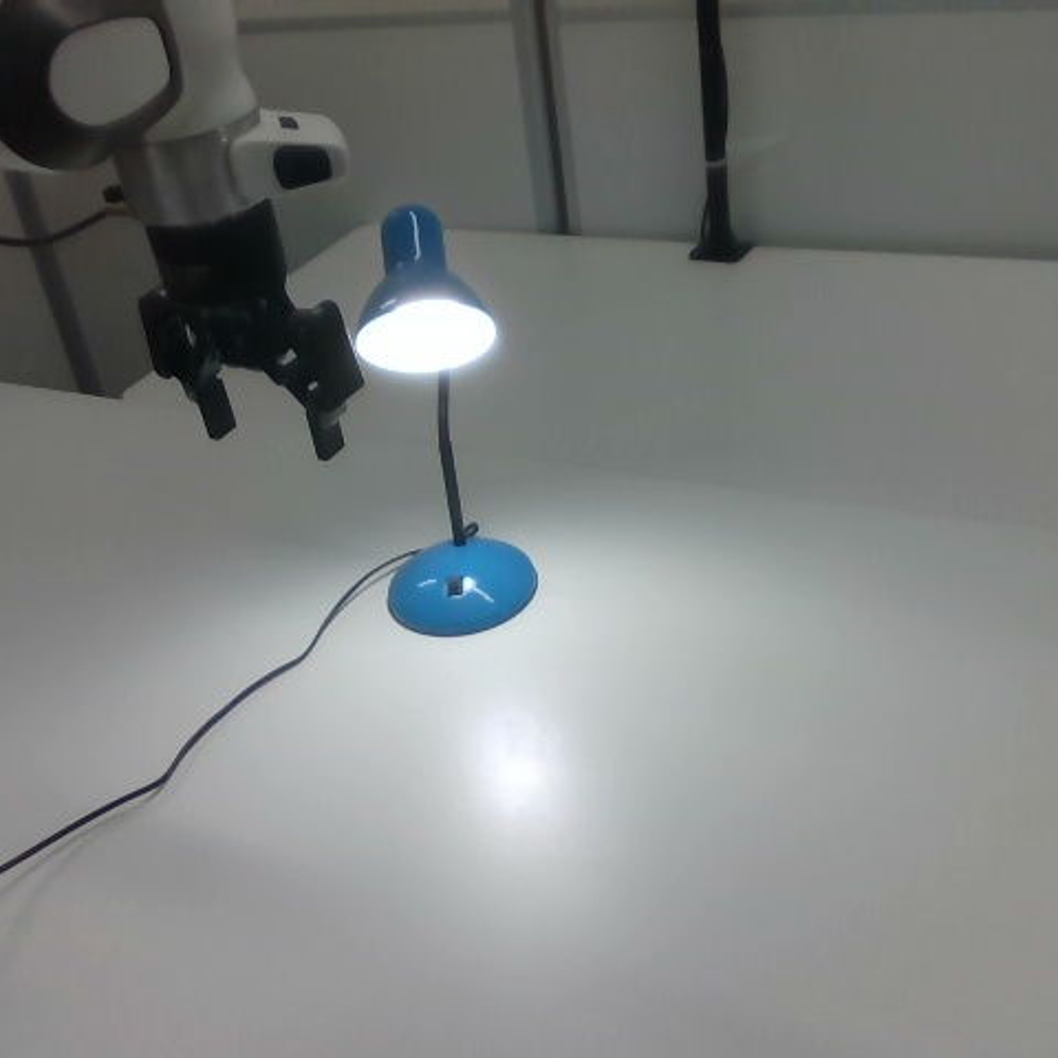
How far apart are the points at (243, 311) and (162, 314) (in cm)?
7.4
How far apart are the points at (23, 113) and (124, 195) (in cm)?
13.1
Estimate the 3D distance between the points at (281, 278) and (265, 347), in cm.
4.3
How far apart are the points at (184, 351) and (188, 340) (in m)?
0.01
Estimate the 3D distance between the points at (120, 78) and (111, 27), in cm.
2.4
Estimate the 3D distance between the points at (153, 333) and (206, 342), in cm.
5.4
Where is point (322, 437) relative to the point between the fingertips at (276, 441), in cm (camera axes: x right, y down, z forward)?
3.6, 0.0, -3.8
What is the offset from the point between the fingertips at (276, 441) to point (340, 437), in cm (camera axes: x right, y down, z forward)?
4.7, -0.1, -3.1
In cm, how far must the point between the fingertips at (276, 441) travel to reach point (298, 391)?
6.9
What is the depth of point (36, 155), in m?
0.65
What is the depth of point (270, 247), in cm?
79.3
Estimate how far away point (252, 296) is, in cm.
79.2
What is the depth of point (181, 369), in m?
0.88
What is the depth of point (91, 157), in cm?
67.4
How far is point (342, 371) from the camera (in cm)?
82.6
